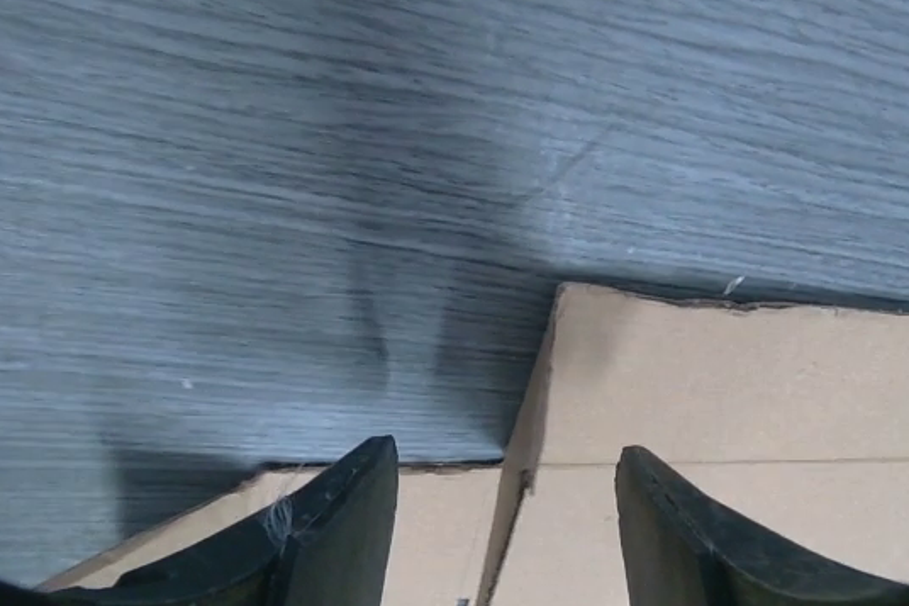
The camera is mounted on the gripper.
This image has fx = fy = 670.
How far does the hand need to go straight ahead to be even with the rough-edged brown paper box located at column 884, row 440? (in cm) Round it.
approximately 4 centimeters

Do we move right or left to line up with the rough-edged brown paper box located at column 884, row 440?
right

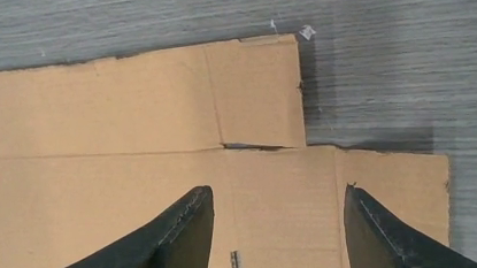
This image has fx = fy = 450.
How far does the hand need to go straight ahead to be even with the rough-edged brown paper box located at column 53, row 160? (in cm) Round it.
approximately 10 centimeters

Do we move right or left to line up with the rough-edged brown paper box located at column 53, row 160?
left

